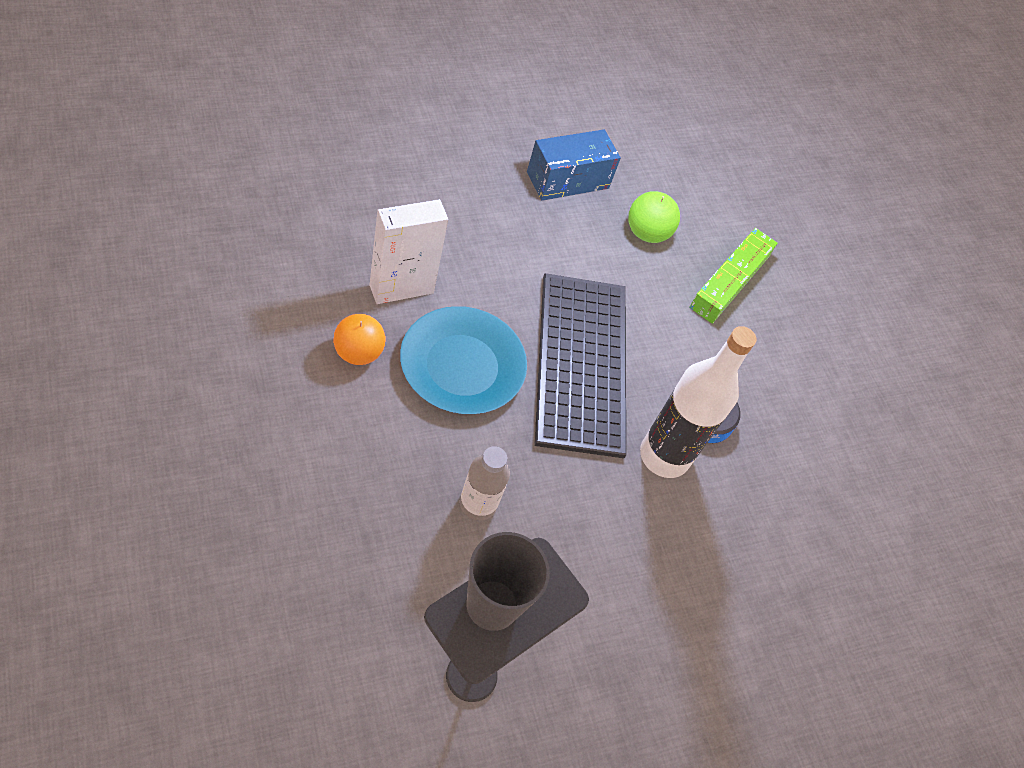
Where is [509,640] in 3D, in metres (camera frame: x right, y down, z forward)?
(-0.002, 0.254, 0.999)

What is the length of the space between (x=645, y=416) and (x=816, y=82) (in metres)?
0.884

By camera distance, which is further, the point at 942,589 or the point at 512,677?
the point at 942,589

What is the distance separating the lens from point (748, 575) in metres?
1.369

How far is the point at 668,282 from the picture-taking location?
63.64 inches

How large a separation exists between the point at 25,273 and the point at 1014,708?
1468mm

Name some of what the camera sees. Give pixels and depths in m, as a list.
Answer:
- box (407, 250): 1.404 m
- bottle (696, 408): 1.274 m

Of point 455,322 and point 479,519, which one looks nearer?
point 479,519

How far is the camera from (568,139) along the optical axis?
5.375ft

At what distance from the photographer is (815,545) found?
1.412 meters

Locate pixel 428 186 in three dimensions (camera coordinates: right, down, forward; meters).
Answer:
(-0.135, -0.319, 1.630)

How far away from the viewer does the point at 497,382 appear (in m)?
1.450

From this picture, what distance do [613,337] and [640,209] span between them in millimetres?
230

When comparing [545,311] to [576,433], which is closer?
[576,433]

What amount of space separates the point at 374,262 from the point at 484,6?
0.709 metres

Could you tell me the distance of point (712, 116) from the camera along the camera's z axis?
6.054 feet

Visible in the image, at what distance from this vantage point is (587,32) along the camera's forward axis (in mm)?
1905

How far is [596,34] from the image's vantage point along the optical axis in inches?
75.07
